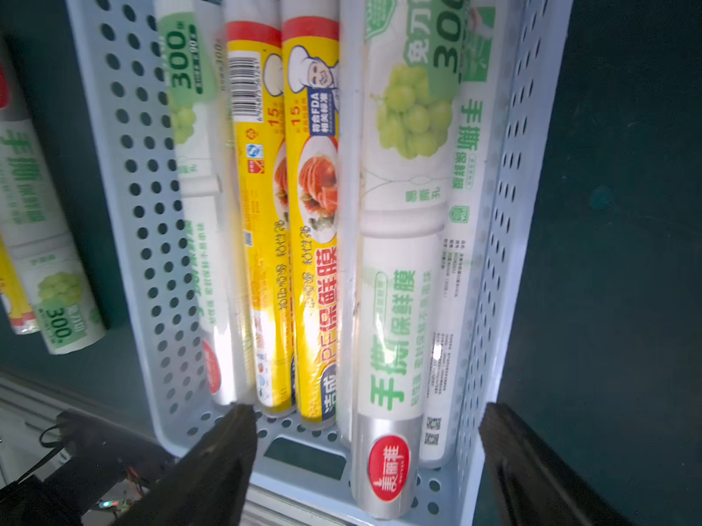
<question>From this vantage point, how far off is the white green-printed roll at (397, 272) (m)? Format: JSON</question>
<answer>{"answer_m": 0.147}</answer>
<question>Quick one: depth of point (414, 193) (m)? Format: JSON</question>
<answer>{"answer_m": 0.135}</answer>
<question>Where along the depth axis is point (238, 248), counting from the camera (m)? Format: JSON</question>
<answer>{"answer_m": 0.239}</answer>
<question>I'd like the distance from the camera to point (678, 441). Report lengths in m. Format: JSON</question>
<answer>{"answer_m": 0.215}</answer>
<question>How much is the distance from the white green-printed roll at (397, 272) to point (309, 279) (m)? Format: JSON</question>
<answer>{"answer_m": 0.092}</answer>
